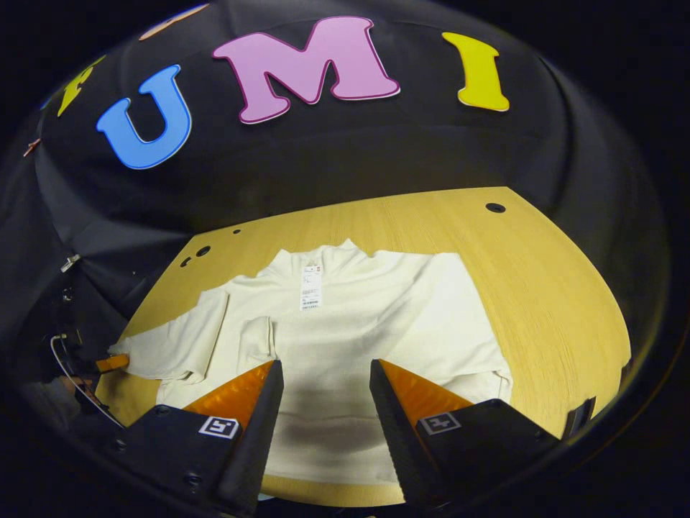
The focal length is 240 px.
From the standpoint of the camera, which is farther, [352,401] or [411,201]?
[411,201]

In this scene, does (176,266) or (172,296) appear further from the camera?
(176,266)

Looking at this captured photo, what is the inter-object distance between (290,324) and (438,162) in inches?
23.26

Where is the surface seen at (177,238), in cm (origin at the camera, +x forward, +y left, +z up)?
(70.3, 63.0, 9.5)

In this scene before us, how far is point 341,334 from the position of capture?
0.312m

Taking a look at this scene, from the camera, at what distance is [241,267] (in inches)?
20.14

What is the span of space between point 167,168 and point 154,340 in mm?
518

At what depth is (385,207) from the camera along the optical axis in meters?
0.620

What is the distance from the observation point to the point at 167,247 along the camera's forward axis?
726 mm

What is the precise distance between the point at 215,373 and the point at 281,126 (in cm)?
58.1

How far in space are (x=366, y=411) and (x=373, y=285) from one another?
0.748 feet

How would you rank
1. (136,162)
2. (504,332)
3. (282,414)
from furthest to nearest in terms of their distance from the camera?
1. (136,162)
2. (504,332)
3. (282,414)

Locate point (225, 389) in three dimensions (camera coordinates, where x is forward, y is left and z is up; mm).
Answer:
(95, 63, -82)

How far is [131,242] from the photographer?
609mm

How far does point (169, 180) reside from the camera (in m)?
0.491

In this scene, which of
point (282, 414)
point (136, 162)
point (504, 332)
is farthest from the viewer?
point (136, 162)

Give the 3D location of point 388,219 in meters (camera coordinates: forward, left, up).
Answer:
(0.567, -0.111, 0.111)

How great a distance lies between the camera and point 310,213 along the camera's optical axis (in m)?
0.675

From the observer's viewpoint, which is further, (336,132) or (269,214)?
(269,214)

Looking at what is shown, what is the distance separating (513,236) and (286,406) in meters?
0.559

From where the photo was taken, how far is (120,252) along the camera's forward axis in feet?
1.886

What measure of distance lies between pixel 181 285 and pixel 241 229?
11.12 inches

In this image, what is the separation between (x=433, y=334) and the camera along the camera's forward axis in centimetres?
28.2
